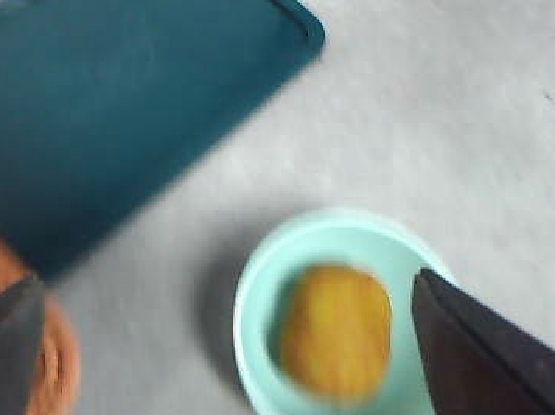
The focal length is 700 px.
width of the golden-brown fruit in scene:
2.1 inches.
